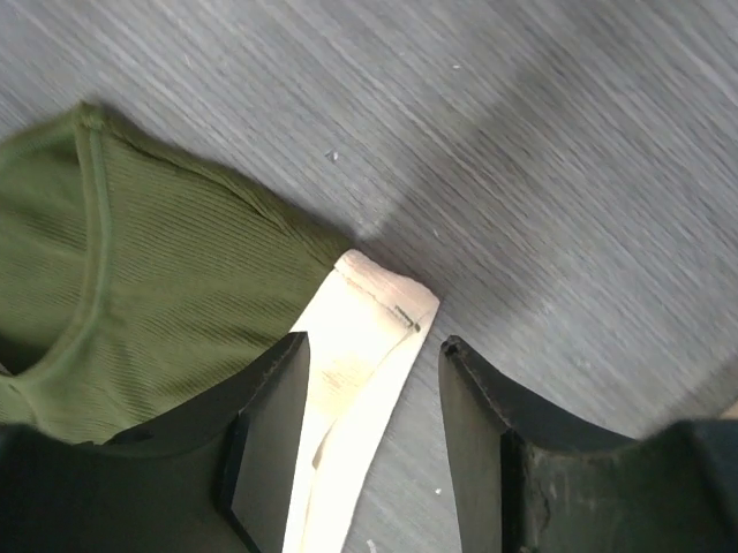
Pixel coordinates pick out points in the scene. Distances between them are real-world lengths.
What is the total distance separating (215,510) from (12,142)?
20.3 centimetres

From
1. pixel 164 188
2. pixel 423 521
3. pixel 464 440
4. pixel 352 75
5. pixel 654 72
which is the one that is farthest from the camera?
pixel 423 521

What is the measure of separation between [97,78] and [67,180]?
43 millimetres

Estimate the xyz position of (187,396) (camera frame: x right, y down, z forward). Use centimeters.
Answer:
(-8.2, 5.4, 22.5)

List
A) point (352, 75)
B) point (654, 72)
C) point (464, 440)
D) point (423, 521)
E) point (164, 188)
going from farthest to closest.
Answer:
point (423, 521), point (164, 188), point (352, 75), point (654, 72), point (464, 440)

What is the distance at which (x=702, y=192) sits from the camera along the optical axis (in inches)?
5.97

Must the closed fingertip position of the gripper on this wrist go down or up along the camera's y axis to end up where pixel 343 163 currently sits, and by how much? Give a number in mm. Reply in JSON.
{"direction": "up", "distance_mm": 60}

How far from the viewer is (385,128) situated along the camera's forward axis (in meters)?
0.17

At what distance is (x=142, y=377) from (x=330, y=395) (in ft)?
0.30

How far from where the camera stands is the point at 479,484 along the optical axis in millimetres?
89

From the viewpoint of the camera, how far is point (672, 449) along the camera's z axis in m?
0.04

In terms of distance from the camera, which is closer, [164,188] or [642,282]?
[642,282]

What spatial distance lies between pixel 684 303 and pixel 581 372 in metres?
0.04

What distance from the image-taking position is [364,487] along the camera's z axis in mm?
225

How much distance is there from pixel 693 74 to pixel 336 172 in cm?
11.4

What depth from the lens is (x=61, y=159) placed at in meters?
0.20

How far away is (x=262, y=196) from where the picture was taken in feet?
0.61

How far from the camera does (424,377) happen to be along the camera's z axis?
197 millimetres

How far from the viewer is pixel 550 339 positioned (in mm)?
180

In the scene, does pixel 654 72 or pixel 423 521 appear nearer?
pixel 654 72

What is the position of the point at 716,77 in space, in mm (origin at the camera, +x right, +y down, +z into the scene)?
(100, -57, 141)

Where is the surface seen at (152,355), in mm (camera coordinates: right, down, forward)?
(-96, 35, 222)

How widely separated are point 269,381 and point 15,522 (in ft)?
0.22

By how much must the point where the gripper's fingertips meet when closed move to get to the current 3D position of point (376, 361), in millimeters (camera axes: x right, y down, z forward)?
(3, 13, 42)

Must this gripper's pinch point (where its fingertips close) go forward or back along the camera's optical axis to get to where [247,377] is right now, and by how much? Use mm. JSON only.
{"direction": "back", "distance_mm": 43}

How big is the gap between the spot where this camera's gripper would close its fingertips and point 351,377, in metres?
0.05

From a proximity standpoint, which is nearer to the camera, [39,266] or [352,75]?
[352,75]
